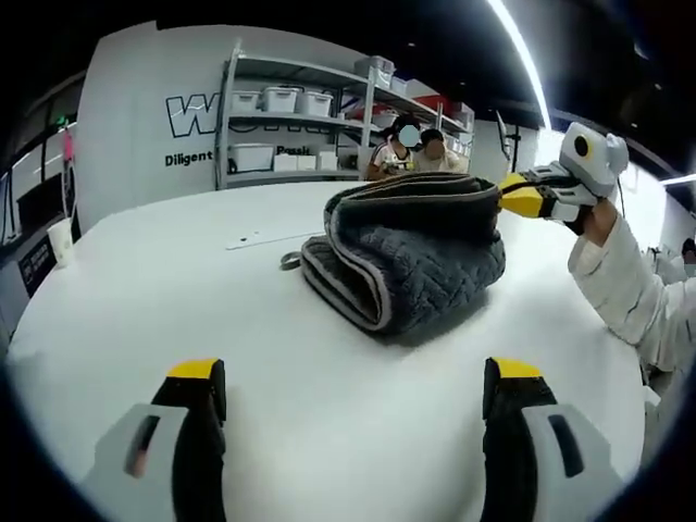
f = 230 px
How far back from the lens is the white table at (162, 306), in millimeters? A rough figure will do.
Roughly 167 millimetres.

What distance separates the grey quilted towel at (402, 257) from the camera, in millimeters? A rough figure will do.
Roughly 165 millimetres.

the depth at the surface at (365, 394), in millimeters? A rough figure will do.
Roughly 127 millimetres.

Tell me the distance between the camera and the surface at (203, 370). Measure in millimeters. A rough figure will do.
Roughly 80 millimetres.

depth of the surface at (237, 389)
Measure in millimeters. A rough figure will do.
Roughly 115 millimetres.

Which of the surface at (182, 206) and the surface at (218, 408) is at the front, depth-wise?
The surface at (218, 408).

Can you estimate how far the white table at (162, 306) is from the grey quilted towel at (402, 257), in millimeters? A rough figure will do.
Roughly 229 millimetres.

